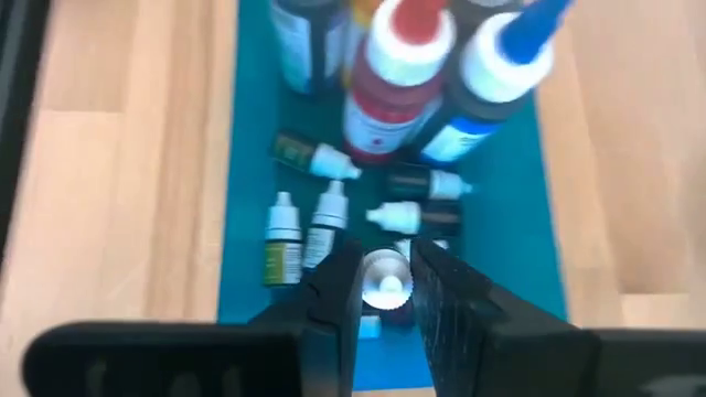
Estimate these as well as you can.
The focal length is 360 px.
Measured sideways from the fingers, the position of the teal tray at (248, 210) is 0.066 meters to the left.
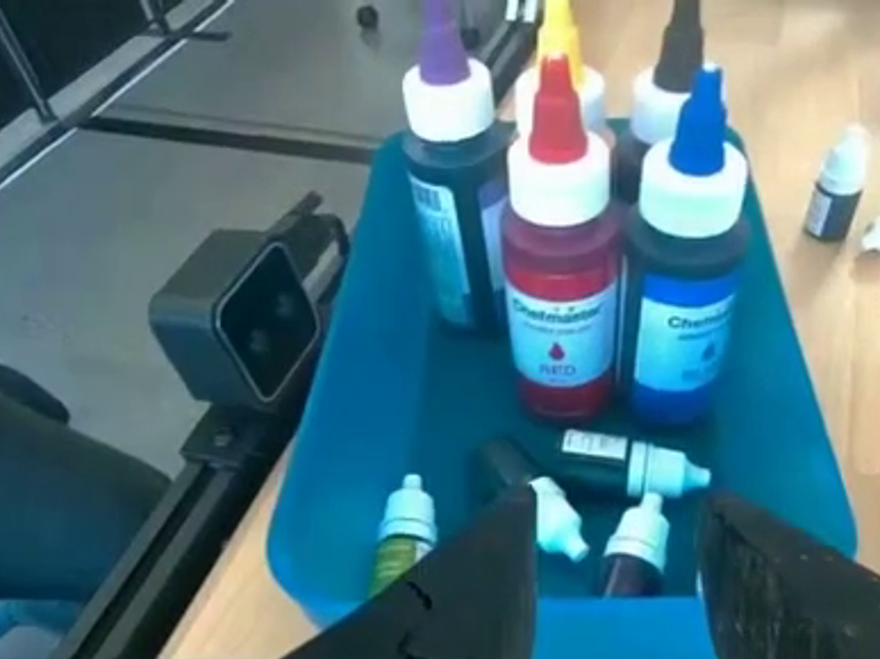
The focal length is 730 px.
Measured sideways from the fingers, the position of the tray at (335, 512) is 0.065 meters to the left.
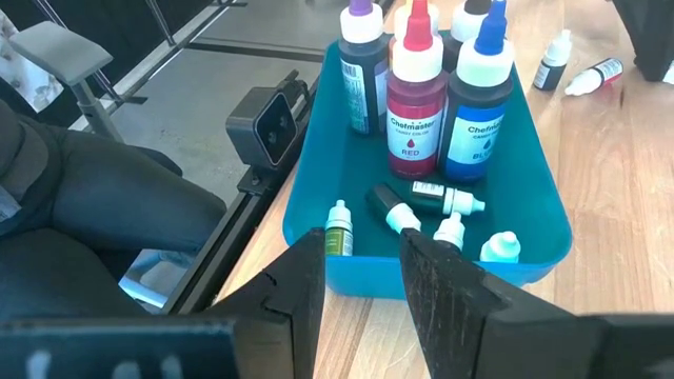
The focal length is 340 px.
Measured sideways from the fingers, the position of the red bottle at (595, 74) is 0.199 meters to the right.
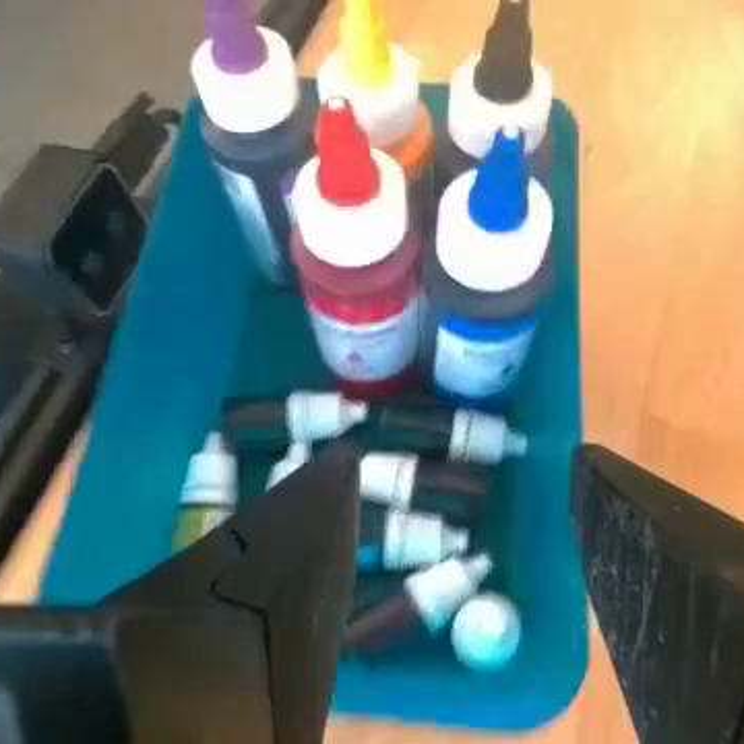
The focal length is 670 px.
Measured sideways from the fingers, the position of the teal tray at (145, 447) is 0.082 meters to the left.
